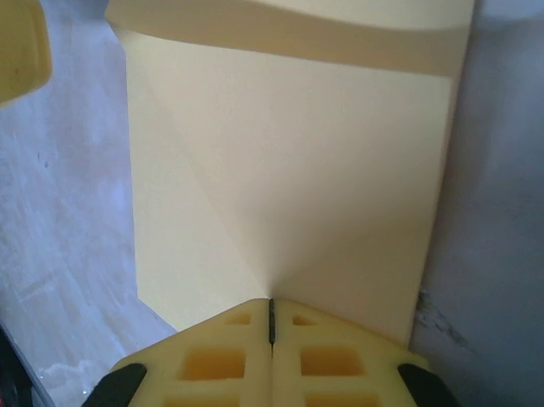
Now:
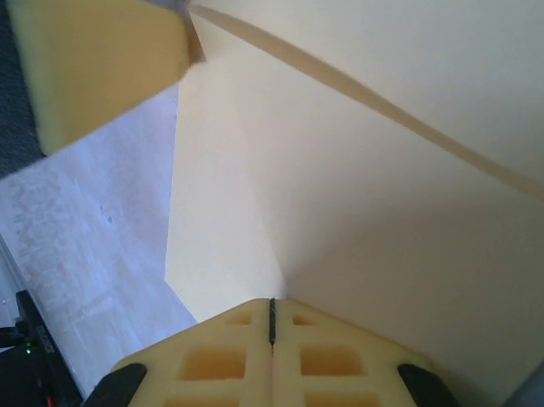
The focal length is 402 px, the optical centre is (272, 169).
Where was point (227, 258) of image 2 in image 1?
[145, 170]
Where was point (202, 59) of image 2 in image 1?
moved
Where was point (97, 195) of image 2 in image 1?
[34, 143]
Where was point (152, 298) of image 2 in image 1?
[85, 233]
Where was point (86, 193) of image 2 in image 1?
[25, 144]
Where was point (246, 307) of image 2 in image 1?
on the gripper
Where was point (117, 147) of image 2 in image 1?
[52, 90]
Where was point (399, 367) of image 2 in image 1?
on the gripper
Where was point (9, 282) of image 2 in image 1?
out of view
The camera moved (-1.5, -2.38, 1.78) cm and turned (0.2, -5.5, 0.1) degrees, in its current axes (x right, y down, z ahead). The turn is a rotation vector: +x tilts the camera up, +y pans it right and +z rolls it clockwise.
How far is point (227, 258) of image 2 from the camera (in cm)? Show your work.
Match in image 1: (145, 170)
Lens distortion: small
With the camera's turn undone = (145, 170) rotated by (-0.2, 5.5, -0.1) degrees = (186, 172)
Disparity in y = 172 - 258 = -86 px
Pixels from centre = 172 - 169 = 3 px
Depth = (focal length * move down - pixels from centre * move ahead) / disparity = (402 * (-2.38) - 3 * 1.78) / (-86) = (-956.76 - 5.34) / (-86) = -962.1 / (-86) = 11.2 cm
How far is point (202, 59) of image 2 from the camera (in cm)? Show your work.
Match in image 1: it moved, so can't triangulate
Depth by eye ≈ 10.0 cm
